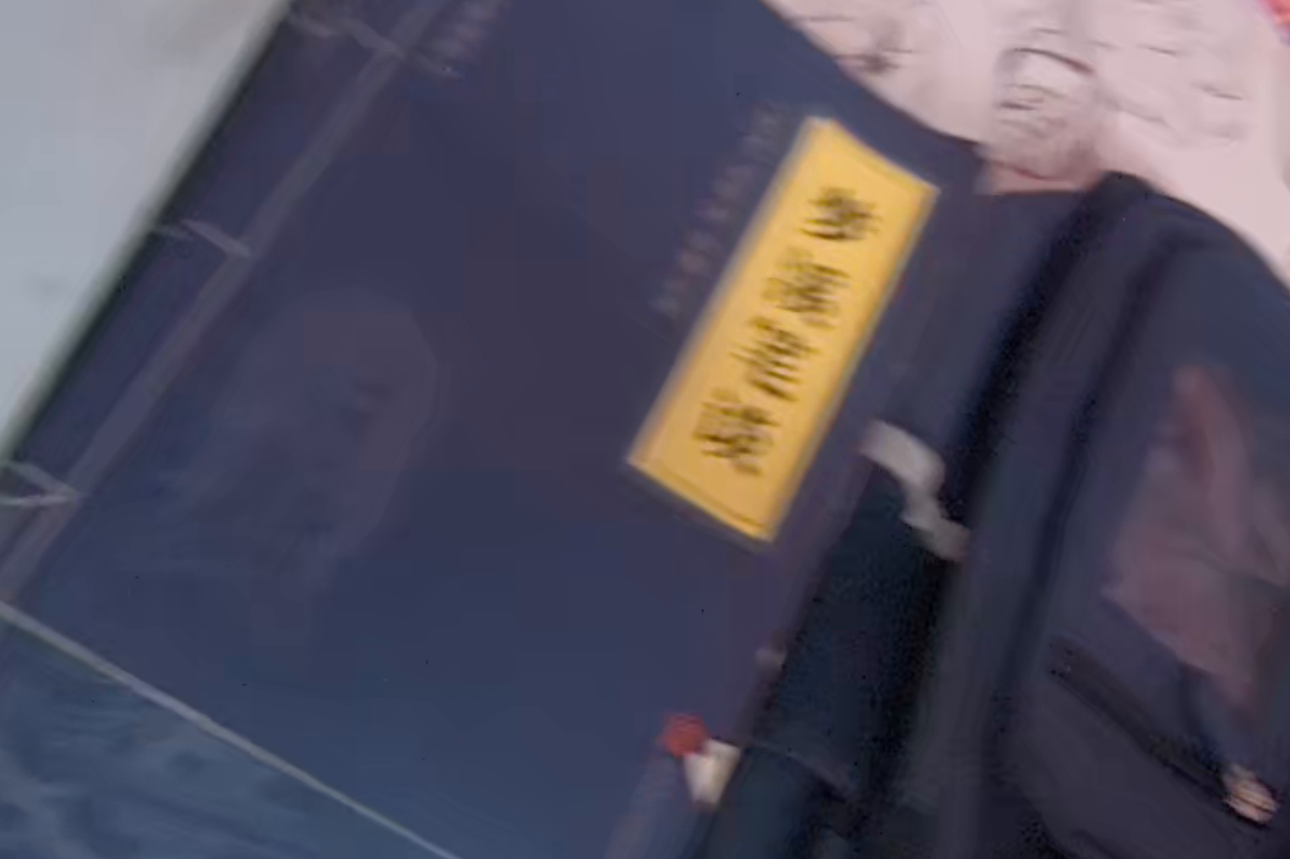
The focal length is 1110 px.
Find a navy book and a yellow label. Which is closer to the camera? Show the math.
Navy book: pixel (375, 578), depth ≈ 20.2 cm
Yellow label: pixel (760, 379), depth ≈ 23.8 cm
Compare the depths: 20.2 < 23.8
Closer to the camera: navy book
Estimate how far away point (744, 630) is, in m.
0.23
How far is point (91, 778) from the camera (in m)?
0.19
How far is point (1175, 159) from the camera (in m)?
0.41
